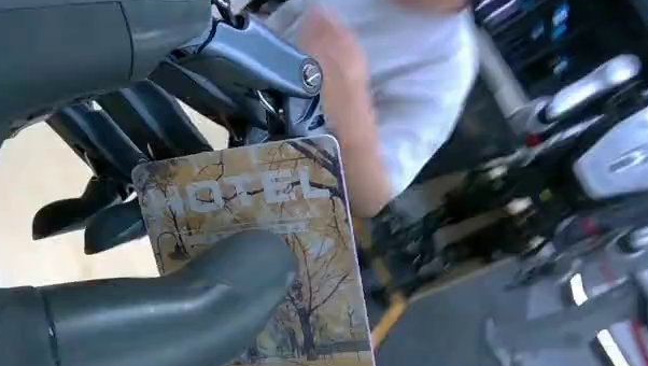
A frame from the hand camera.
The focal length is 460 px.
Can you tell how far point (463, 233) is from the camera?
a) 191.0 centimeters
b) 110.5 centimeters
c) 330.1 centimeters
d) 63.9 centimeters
a)
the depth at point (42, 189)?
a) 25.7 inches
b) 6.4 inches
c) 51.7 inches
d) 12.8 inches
d)
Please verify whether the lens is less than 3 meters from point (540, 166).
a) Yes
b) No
a)
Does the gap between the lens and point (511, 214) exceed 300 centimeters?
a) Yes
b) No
b)
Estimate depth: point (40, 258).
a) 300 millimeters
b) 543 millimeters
a)
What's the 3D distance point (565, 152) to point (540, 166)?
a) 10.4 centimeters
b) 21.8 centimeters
a)
